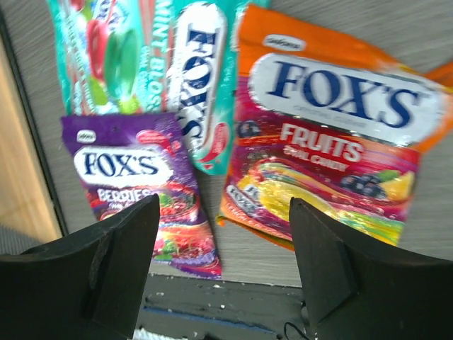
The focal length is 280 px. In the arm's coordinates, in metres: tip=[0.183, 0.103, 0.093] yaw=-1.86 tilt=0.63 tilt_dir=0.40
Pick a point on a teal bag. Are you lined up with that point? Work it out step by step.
Teal bag: at (202, 72)
Spot straight below the gripper: (249, 175)
Offset right in the picture ≈ -0.040 m
Offset up in the picture ≈ 0.062 m
Picture right, in the arm's axes = (cos(yaw), sin(yaw)) = (cos(-1.86), sin(-1.86)) = (-0.285, -0.958)
Picture up, in the arm's axes = (-sin(yaw), cos(yaw)) = (0.958, -0.285)
Move = offset right × picture right + offset up × picture up = -0.040 × (-0.285, -0.958) + 0.062 × (0.958, -0.285) = (0.071, 0.021) m
Target = tip + move = (0.183, 0.103) + (0.071, 0.021) = (0.254, 0.124) m
Distance to move = √(0.071² + 0.021²) = 0.074 m
Lined up (within 0.02 m)? 0.074 ≥ 0.02, so no
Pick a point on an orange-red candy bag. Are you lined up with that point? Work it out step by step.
Orange-red candy bag: at (337, 120)
Spot straight below the gripper: (249, 175)
Offset right in the picture ≈ 0.049 m
Offset up in the picture ≈ 0.042 m
Picture right, in the arm's axes = (cos(yaw), sin(yaw)) = (cos(-1.86), sin(-1.86)) = (-0.285, -0.958)
Picture up, in the arm's axes = (-sin(yaw), cos(yaw)) = (0.958, -0.285)
Move = offset right × picture right + offset up × picture up = 0.049 × (-0.285, -0.958) + 0.042 × (0.958, -0.285) = (0.026, -0.059) m
Target = tip + move = (0.183, 0.103) + (0.026, -0.059) = (0.209, 0.044) m
Distance to move = √(0.026² + (-0.059)²) = 0.064 m
Lined up (within 0.02 m)? 0.064 ≥ 0.02, so no
